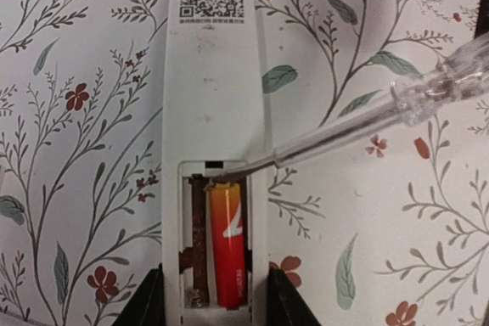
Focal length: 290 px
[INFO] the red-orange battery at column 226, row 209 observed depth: 0.09 m
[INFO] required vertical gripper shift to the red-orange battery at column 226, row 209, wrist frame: 0.03 m up
